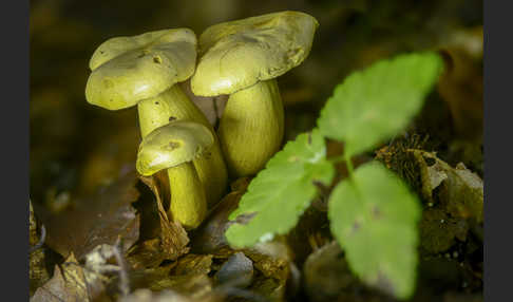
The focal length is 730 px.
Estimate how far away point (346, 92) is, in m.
0.24
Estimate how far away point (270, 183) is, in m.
0.26
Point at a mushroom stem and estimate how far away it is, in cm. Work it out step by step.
Location: (192, 113)
Opposite edges: (157, 95), (225, 188)
Span in pixels = sqrt((225 - 157)^2 + (188 - 95)^2) = 115 px
True span: about 5.1 cm
Depth = focal length * true span / span in pixels = 730 * 5.1 / 115 = 32.4 cm
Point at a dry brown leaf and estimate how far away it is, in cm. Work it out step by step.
Location: (96, 220)
Opposite edges: (46, 244), (138, 195)
Span in pixels = sqrt((138 - 46)^2 + (244 - 195)^2) = 104 px
True span: about 4.8 cm
Depth = focal length * true span / span in pixels = 730 * 4.8 / 104 = 33.7 cm
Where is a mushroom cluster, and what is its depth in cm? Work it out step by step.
Location: (212, 75)
Opposite edges: (136, 162), (316, 22)
Span in pixels = sqrt((316 - 136)^2 + (162 - 22)^2) = 228 px
True span: about 9.6 cm
Depth = focal length * true span / span in pixels = 730 * 9.6 / 228 = 30.7 cm
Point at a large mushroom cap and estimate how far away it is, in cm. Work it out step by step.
Location: (251, 51)
Opposite edges: (192, 76), (318, 23)
Span in pixels = sqrt((318 - 192)^2 + (76 - 23)^2) = 137 px
True span: about 5.6 cm
Depth = focal length * true span / span in pixels = 730 * 5.6 / 137 = 29.8 cm
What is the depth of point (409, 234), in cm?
21.4
